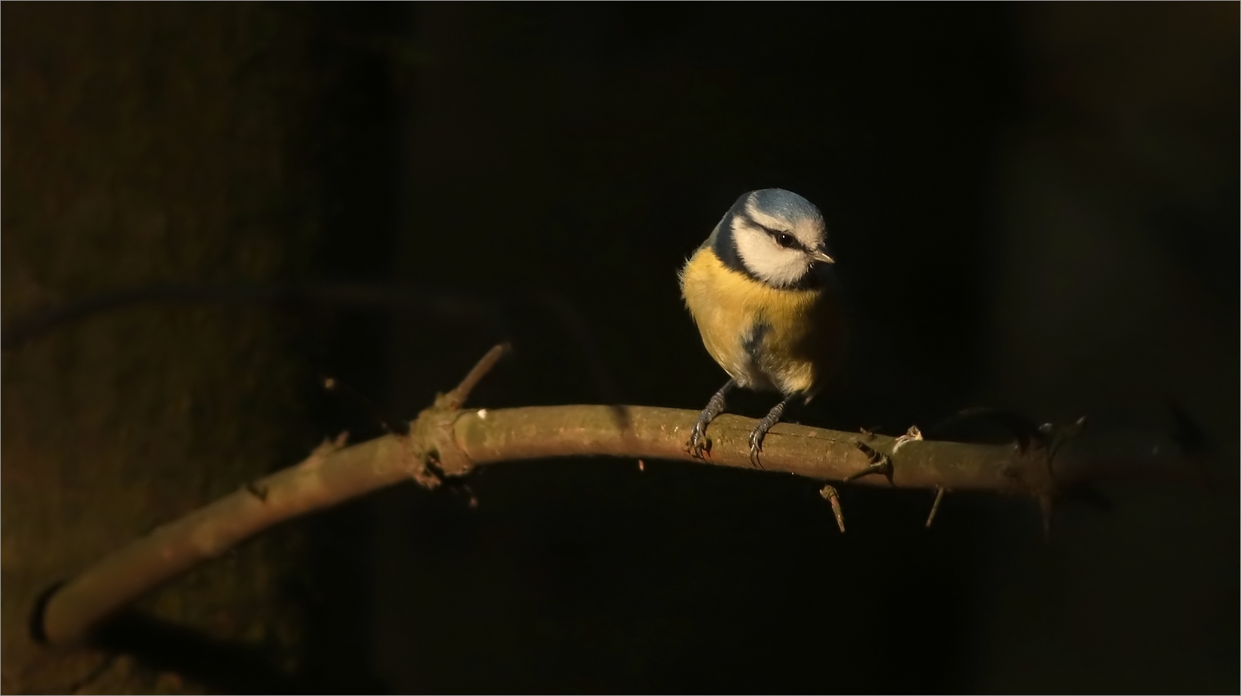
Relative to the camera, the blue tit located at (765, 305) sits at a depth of 478 mm.
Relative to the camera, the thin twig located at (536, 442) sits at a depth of 397 mm.
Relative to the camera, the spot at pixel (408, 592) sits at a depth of 619 mm.
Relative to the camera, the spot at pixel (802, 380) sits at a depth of 500 mm.
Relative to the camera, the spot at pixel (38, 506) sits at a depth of 458 mm.
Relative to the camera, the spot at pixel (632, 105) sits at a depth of 653 mm.
